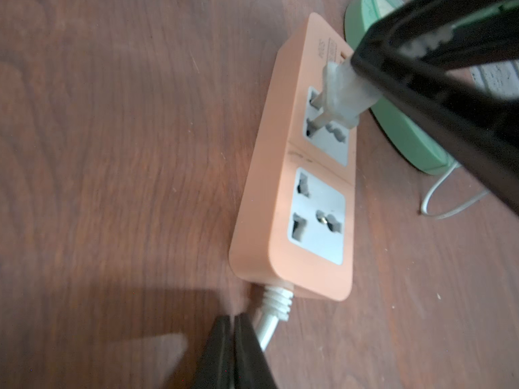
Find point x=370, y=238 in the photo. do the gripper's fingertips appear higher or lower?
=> lower
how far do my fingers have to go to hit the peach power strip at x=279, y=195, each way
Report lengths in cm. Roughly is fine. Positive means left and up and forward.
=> [-2, 5, 2]
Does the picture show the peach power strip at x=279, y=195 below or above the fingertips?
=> above
